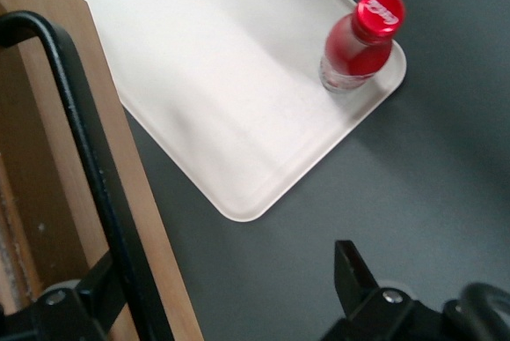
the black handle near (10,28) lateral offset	8.3 cm left
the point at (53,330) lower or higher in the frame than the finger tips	lower
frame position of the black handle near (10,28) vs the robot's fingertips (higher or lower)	higher
